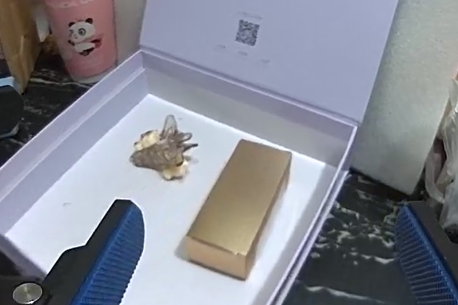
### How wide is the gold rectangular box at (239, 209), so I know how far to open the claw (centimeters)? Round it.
5cm

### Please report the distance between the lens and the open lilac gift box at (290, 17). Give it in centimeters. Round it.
33cm

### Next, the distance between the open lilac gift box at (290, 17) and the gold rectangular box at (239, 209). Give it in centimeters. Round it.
15cm

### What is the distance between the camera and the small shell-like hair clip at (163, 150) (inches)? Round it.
13in

